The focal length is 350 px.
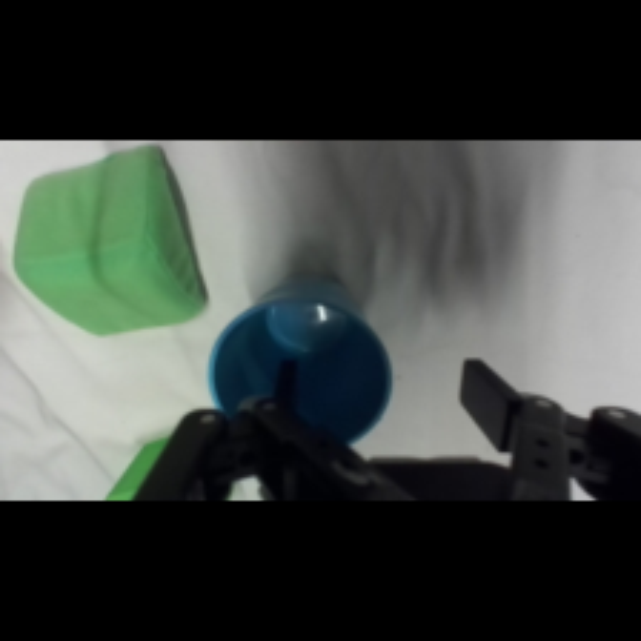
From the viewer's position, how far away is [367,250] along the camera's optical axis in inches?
8.04

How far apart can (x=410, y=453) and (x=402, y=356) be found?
8.3 cm

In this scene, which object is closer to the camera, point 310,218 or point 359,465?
point 359,465

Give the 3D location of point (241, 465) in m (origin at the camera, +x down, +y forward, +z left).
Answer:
(0.042, 0.104, 0.024)

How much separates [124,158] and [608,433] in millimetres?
242

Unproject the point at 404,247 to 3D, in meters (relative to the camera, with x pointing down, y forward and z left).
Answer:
(-0.045, 0.203, -0.049)

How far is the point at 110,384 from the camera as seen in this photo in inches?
9.80

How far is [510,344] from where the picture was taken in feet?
0.728

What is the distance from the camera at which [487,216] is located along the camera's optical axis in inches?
7.66

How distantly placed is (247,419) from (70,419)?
0.230 m

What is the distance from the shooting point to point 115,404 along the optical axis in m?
0.255

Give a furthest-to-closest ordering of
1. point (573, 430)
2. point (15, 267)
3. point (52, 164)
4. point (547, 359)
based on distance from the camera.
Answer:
point (547, 359)
point (52, 164)
point (15, 267)
point (573, 430)

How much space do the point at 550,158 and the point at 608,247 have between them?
63 mm

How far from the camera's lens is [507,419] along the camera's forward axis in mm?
117

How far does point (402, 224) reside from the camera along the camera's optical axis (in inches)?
7.80

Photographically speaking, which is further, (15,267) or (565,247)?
(565,247)

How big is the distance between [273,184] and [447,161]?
0.314 feet

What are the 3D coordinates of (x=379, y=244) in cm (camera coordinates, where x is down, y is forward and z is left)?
(-4.7, 20.3, -3.4)

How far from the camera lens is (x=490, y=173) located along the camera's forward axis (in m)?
0.186

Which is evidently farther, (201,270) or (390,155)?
(201,270)

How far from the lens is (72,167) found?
195 mm

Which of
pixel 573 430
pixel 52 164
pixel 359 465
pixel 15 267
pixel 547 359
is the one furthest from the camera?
pixel 547 359

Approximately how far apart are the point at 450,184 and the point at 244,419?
0.539 ft
